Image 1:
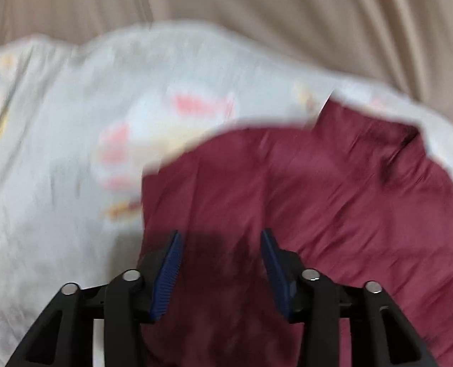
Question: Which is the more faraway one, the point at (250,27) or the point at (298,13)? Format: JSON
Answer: {"result": "point at (250,27)"}

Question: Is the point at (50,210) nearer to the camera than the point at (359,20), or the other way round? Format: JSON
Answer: {"result": "point at (50,210)"}

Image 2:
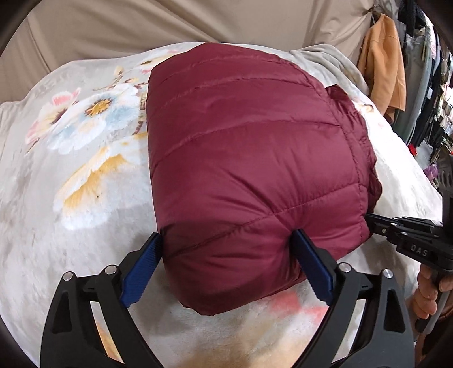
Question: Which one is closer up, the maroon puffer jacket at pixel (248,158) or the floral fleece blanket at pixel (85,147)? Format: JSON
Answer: {"result": "maroon puffer jacket"}

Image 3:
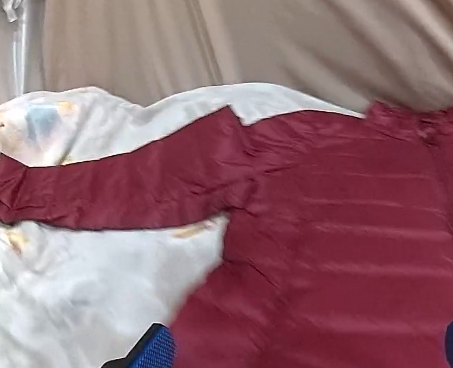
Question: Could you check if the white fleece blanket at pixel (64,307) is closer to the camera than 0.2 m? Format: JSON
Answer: {"result": false}

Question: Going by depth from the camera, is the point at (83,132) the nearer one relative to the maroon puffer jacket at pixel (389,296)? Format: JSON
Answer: {"result": false}

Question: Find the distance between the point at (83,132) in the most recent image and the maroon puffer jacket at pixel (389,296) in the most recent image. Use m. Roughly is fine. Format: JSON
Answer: {"result_m": 0.61}

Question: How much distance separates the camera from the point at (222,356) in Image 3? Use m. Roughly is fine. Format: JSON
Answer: {"result_m": 0.22}

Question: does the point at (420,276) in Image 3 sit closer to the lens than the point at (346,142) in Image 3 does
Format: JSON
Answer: {"result": true}

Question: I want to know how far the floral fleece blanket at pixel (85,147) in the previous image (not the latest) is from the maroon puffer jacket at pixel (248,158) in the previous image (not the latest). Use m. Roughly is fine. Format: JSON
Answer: {"result_m": 0.28}

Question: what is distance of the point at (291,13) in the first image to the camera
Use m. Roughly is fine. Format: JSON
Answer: {"result_m": 0.30}

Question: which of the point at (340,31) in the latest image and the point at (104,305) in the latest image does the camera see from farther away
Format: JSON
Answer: {"result": "point at (340,31) in the latest image"}

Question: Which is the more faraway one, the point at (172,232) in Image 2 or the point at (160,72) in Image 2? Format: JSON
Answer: {"result": "point at (160,72) in Image 2"}

